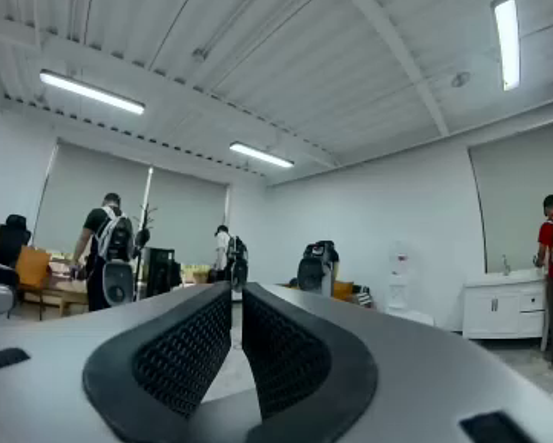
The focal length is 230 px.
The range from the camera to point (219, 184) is 4.573 m.
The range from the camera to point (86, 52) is 1.315 m.
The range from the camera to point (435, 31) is 1.331 m.
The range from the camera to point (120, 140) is 3.074 m.
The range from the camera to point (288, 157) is 4.091 m.
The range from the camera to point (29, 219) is 2.278 m.
